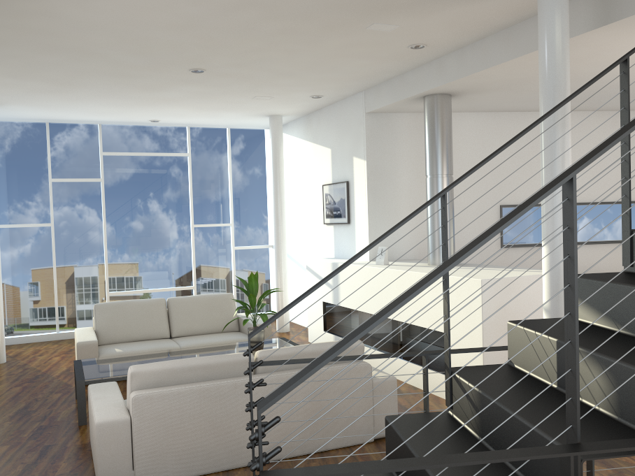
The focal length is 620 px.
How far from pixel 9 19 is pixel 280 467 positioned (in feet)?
9.28

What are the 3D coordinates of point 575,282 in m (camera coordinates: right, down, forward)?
(0.59, 0.10, 1.42)

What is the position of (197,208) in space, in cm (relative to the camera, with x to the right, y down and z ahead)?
(-146, -36, 755)

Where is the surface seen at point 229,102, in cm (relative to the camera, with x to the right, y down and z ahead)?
(-85, -131, 602)

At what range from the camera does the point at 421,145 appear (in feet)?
18.9

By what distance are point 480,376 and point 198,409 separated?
4.82 feet

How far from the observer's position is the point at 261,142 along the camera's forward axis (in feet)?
25.8

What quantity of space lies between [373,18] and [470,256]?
2876 mm

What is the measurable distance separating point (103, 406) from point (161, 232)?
446 centimetres

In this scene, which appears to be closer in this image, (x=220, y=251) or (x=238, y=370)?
(x=238, y=370)

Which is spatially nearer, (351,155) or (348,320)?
(348,320)

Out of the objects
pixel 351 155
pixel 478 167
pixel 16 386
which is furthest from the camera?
pixel 351 155

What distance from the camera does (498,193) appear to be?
19.2ft

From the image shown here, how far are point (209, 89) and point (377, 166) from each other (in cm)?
165

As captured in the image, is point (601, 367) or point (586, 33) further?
point (586, 33)

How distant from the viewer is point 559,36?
308 centimetres

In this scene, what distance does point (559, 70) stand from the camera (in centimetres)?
308

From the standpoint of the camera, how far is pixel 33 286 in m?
6.82

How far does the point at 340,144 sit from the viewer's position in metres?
6.15

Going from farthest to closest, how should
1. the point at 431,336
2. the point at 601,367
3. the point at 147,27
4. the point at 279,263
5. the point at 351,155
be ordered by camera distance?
the point at 279,263, the point at 351,155, the point at 431,336, the point at 147,27, the point at 601,367

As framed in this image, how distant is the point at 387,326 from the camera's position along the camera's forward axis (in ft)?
16.0

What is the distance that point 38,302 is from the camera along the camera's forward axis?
684 centimetres

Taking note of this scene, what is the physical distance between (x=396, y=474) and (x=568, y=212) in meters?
1.19
